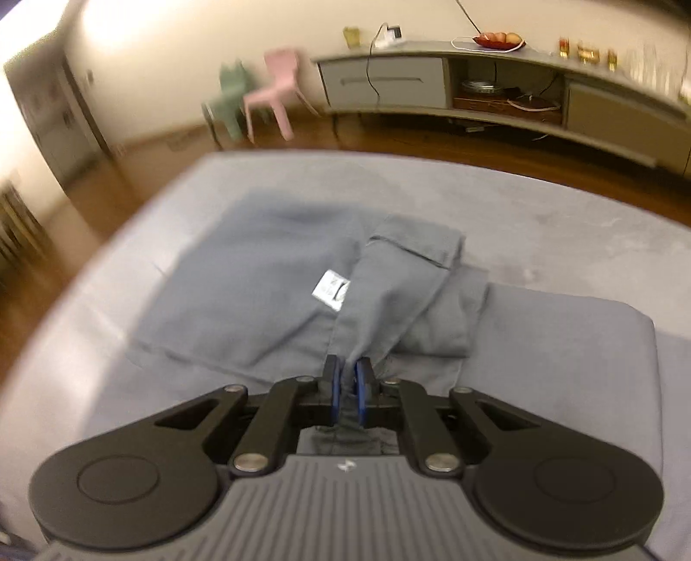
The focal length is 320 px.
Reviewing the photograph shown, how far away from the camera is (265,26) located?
1410 millimetres

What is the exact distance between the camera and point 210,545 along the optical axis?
0.132ft

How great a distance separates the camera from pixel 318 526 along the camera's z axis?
0.048 meters

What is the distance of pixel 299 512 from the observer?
51mm

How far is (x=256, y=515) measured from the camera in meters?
0.049

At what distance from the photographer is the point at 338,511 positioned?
2.00 inches
